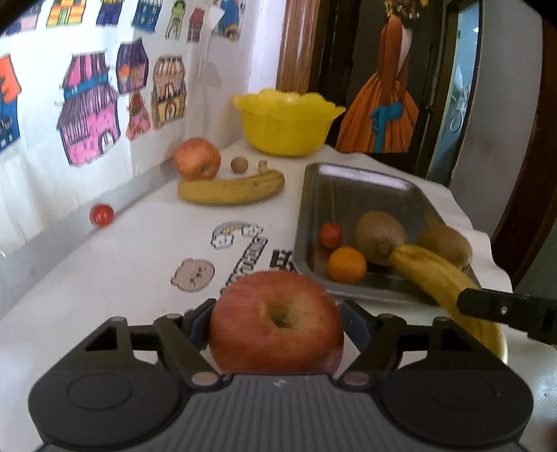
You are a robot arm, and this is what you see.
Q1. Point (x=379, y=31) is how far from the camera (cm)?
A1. 67.2 centimetres

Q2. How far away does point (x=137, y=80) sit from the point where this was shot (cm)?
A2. 22.1 centimetres

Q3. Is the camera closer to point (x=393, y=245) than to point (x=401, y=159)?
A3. Yes

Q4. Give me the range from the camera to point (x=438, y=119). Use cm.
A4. 182.9 centimetres

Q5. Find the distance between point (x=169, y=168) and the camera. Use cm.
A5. 34.4 centimetres

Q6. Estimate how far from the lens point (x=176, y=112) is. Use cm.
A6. 31.8 centimetres

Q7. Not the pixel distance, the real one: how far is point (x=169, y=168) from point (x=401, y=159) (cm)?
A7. 122.1 centimetres

